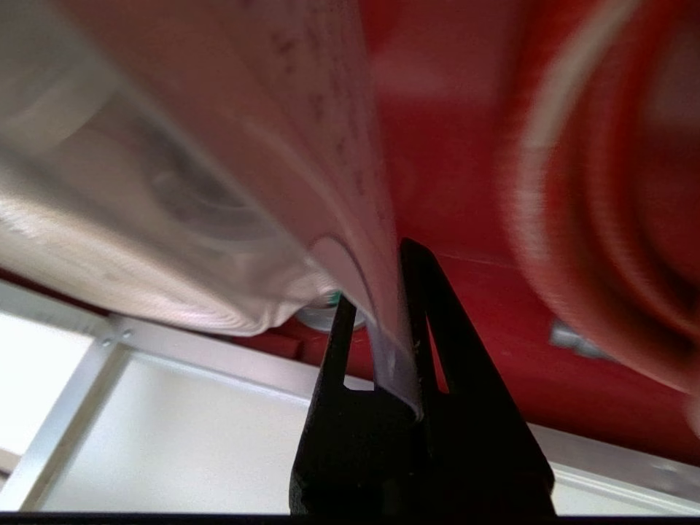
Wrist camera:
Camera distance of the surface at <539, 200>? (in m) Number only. 0.123
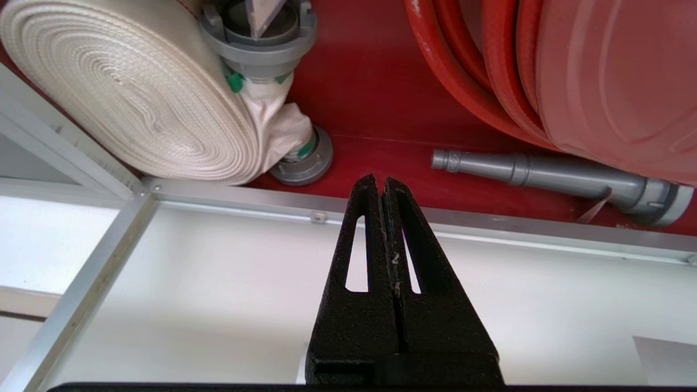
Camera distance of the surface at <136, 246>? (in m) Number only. 0.459
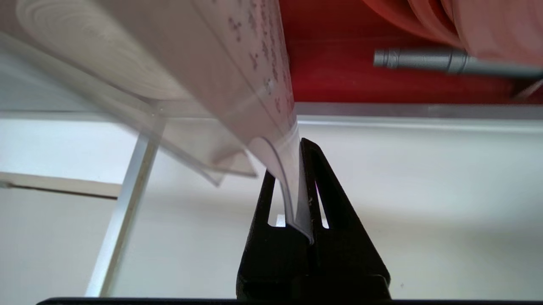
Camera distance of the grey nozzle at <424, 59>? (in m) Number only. 0.409
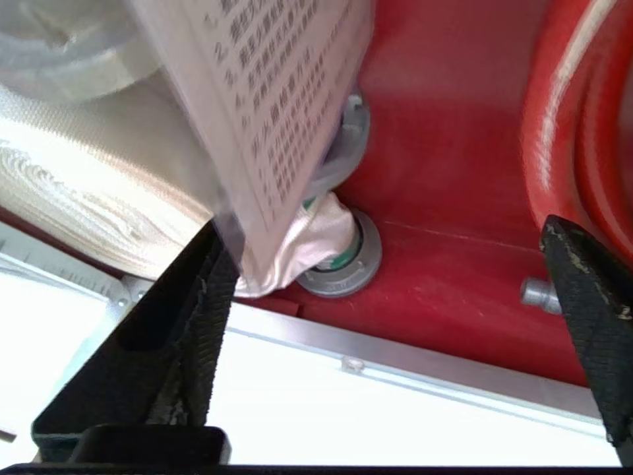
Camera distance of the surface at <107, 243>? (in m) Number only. 0.397
